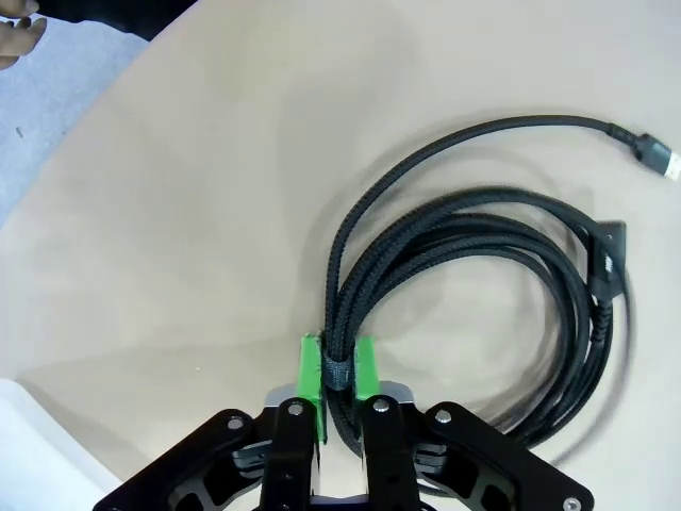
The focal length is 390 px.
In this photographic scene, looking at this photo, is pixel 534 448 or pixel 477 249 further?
pixel 534 448

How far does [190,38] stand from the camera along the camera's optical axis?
0.121 m

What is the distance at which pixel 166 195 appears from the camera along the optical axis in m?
0.137

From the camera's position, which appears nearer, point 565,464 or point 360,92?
point 360,92

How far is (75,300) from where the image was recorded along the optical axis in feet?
0.479

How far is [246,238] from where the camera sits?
0.143 meters

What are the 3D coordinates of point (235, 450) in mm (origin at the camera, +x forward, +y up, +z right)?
(93, -50, -28)

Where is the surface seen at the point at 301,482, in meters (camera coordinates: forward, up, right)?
(0.079, -0.050, -0.009)

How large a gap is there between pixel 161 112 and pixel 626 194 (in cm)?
20.4

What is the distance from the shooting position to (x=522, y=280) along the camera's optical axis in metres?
0.152

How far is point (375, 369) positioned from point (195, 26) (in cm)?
14.3

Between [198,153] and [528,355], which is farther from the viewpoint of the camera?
[528,355]

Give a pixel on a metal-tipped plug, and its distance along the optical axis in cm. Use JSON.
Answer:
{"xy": [662, 160], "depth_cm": 13.2}

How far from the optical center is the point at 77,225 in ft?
0.450

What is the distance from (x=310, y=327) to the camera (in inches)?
6.03

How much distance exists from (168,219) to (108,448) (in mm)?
137

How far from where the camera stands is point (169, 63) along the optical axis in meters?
0.123

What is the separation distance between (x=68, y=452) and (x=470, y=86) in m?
0.258
